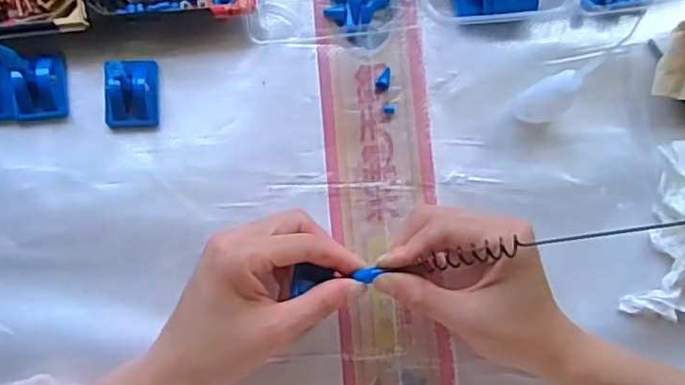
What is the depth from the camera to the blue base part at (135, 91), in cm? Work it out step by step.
Edges: (132, 60), (132, 129)
Actual span across the view ≈ 4.5 cm
Span in pixels = 129 − 60 = 69 px
Focal length ≈ 620 px
Depth = focal length × actual span / span in pixels = 620 × 4.5 / 69 = 40.4 cm
